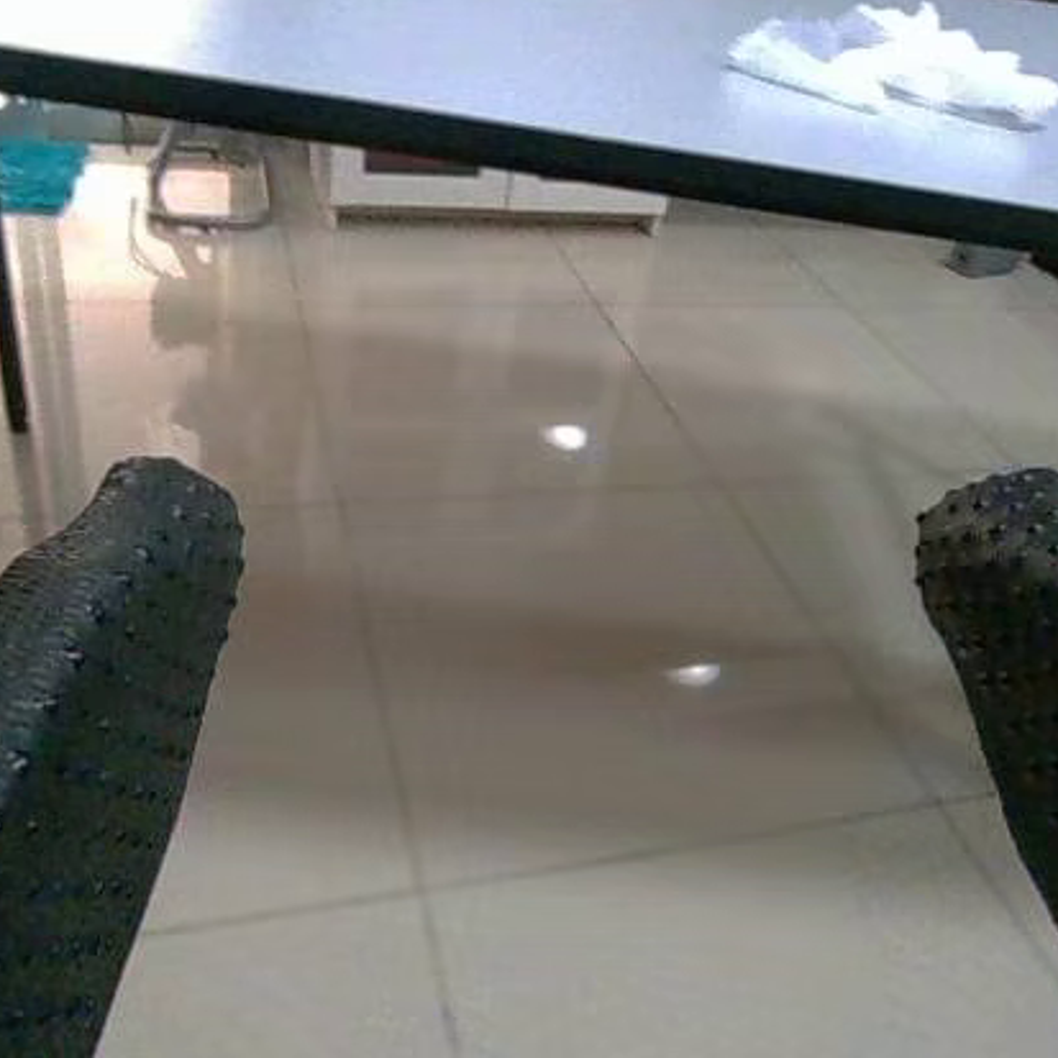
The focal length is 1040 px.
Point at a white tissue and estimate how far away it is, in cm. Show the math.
Position in the image: (869, 57)
Opposite edges: (734, 44), (1018, 67)
Apparent span = sqrt((1018 - 734)**2 + (67 - 44)**2) = 285 px
Physical span ~ 16.0 cm
Depth = focal length * physical span / apparent span = 1040 * 16.0 / 285 = 58.4 cm
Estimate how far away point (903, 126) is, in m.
0.531
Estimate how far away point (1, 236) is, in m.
1.108
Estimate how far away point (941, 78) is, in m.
0.572
